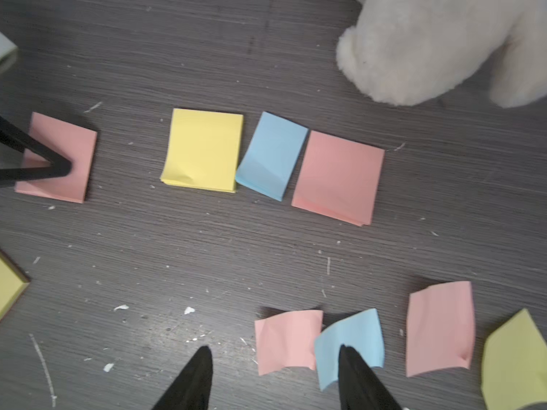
**With pixel rows counted downward from the top edge, which has the larger row number, the white plush toy @ (416,46) or the curled pink page @ (289,332)? Answer in JSON.**
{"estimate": "the curled pink page"}

**For a person facing the camera, which one is on their left, the white plush toy @ (416,46) or the curled pink page @ (289,332)? Answer in JSON.**
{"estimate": "the white plush toy"}

**In a left-right flipped copy of this picture, which side would the white plush toy @ (416,46) be on relative to the curled pink page @ (289,332), left or right? Answer in JSON.**
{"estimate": "left"}

**If you slide a sheet of paper up over the printed photo from its bottom edge, which of the white plush toy @ (416,46) or the curled pink page @ (289,332) gets hidden first? Answer in JSON.**
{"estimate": "the curled pink page"}

